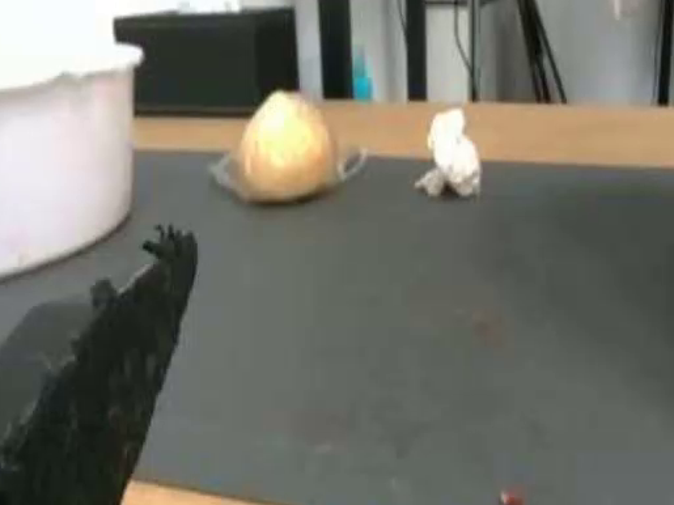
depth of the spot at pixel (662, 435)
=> 0.249 metres
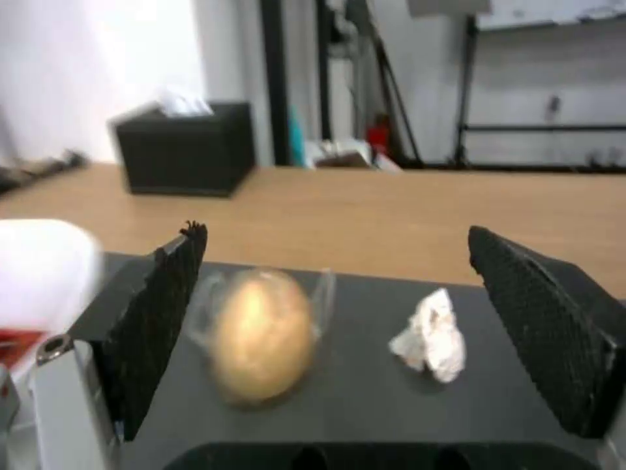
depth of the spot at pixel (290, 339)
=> 0.230 metres
